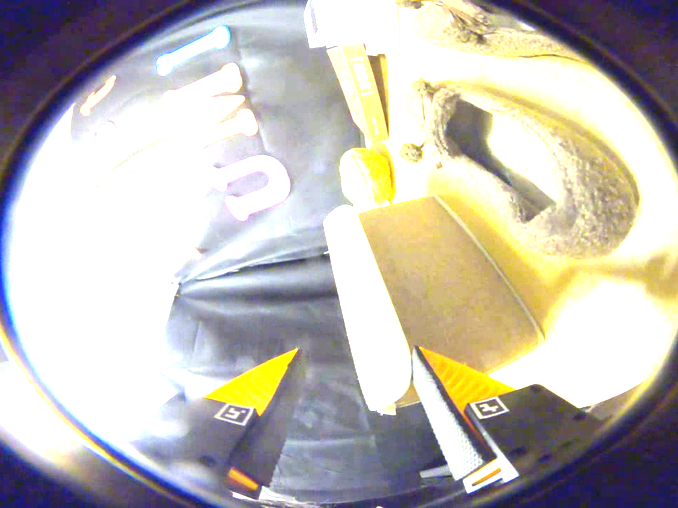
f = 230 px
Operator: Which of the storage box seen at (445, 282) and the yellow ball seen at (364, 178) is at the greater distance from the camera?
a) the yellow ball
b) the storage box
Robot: a
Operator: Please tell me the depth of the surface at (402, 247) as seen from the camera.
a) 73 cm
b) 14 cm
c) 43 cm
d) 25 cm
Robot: d
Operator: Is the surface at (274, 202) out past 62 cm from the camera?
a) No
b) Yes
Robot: b
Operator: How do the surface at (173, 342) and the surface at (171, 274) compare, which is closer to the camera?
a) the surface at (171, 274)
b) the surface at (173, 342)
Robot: b
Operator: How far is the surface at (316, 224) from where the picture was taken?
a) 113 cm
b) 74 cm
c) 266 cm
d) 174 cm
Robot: a
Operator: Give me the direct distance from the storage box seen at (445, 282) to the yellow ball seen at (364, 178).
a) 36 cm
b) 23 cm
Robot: a
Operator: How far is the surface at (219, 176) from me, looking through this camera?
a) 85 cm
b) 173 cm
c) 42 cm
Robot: a
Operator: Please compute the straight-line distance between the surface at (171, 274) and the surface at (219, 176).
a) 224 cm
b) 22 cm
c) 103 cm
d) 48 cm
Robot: c
